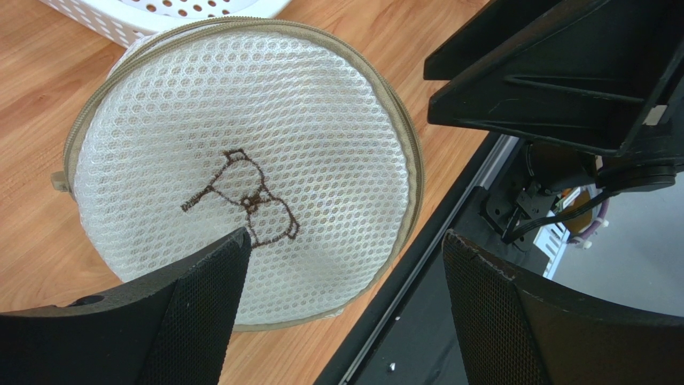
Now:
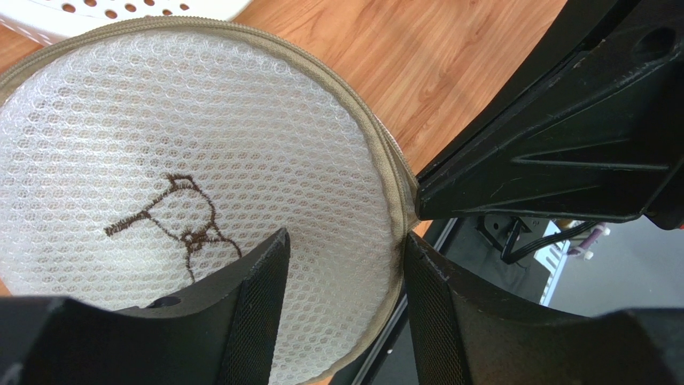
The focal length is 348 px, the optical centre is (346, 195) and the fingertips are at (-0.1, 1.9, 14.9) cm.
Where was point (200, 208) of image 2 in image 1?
[252, 175]
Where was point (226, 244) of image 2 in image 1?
[276, 203]
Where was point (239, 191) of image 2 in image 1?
[281, 155]
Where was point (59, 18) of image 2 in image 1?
[142, 17]
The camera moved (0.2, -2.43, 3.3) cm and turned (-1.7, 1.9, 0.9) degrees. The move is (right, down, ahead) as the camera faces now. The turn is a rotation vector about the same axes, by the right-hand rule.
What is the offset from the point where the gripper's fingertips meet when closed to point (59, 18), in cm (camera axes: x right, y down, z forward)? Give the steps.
Same point in image 1: (142, 17)
Lens distortion: small
With the camera's turn undone = (142, 17) rotated by (1.7, -1.9, -0.9) degrees = (120, 3)
Disparity in x = 120 − 59 = 61 px
Pixels from centre = 120 − 346 = -226 px
Depth = (focal length × move right − pixels from centre × move ahead) / disparity = (348 × 0.2 − (-226) × 3.3) / 61 = (69.6 − (-745.8)) / 61 = 815.4 / 61 = 13.4 cm
Right of the camera ≈ -11.2 cm
Down from the camera ≈ -6.9 cm
From the fingertips = (right, down, depth) − fingertips = (-11.2, -6.9, 13.4) − (-0.1, 1.9, 14.9) = (-11.1, -8.8, -1.5) cm
If I closed now, would that point be between the fingertips? no
